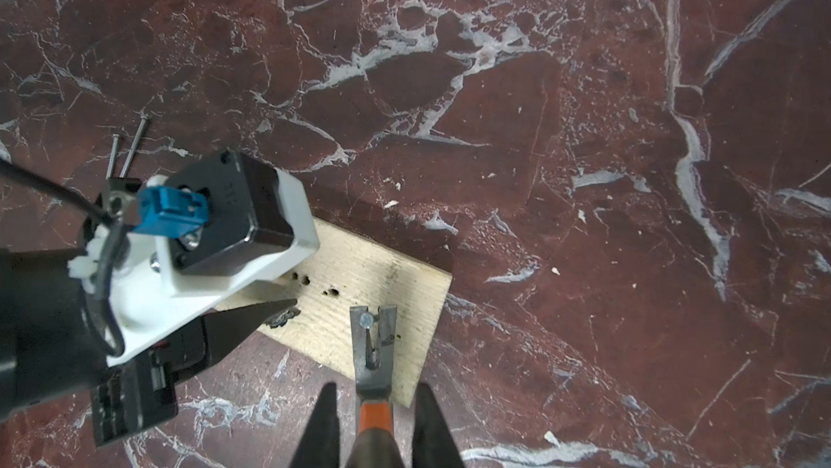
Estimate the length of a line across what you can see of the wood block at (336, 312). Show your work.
Physical size ≈ 8.1 cm
Edges: (312, 358), (374, 242)
Size in the image = √((374 − 312)² + (358 − 242)²) = 132 px
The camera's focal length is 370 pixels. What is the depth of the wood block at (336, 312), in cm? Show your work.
Distance = focal length × physical size / size in the image = 370 × 8.1 / 132 = 22.7 cm
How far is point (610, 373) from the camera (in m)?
0.241
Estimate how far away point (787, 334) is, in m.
0.226
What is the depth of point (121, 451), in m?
0.300
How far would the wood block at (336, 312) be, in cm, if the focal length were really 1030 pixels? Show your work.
Distance = focal length × physical size / size in the image = 1030 × 8.1 / 132 = 63.2 cm
